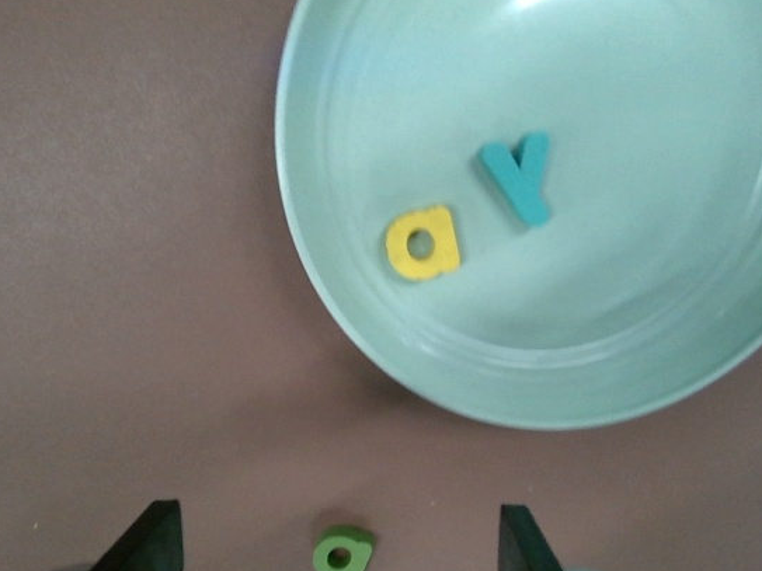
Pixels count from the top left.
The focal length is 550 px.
> Horizontal alignment with the blue plate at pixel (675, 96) requires moving which way, left or right?
(A) right
(B) left
(A)
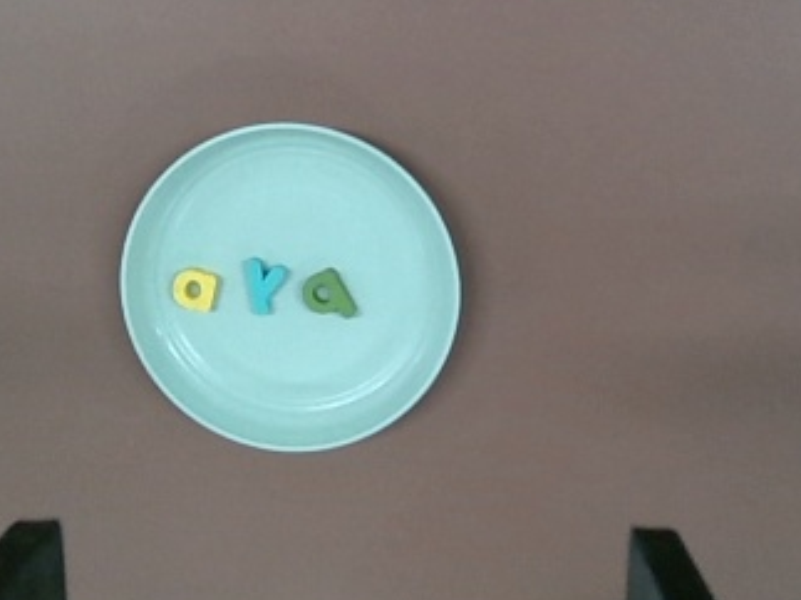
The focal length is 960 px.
> Horizontal alignment with the blue plate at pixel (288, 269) requires moving which way, left or right?
(A) right
(B) left
(B)
